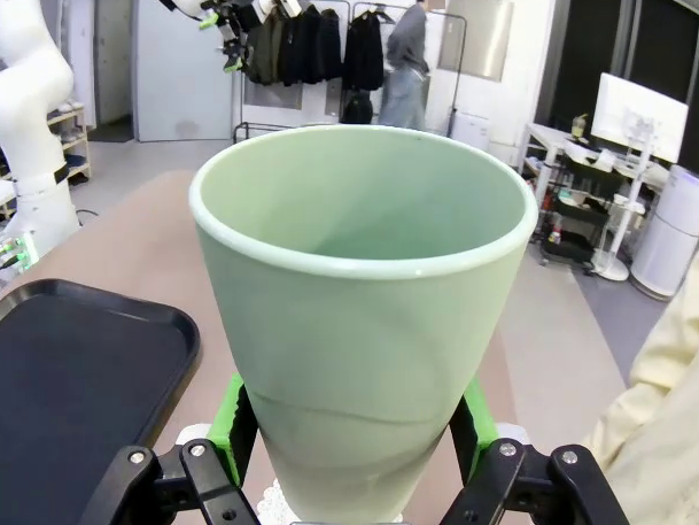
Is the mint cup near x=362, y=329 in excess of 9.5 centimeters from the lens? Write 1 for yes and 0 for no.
0
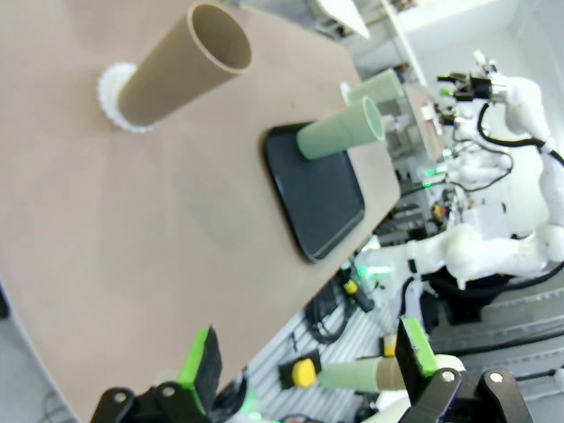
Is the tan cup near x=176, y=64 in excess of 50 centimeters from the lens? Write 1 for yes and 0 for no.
0
